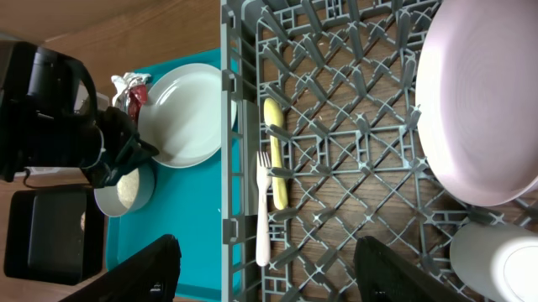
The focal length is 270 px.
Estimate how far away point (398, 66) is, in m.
0.35
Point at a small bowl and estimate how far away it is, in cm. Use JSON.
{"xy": [111, 205], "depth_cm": 48.3}
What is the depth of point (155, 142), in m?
0.50
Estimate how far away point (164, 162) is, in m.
0.47
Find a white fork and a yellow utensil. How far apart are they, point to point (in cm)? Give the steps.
White fork: pixel (264, 183), depth ≈ 38.0 cm
Yellow utensil: pixel (273, 117), depth ≈ 38.7 cm
Gap across the image ≈ 9.4 cm
Depth gap = 38.7 − 38.0 = 0.7 cm
Distance = √(gap across the image² + depth gap²) = √(9.4² + 0.7²) = 9.4 cm
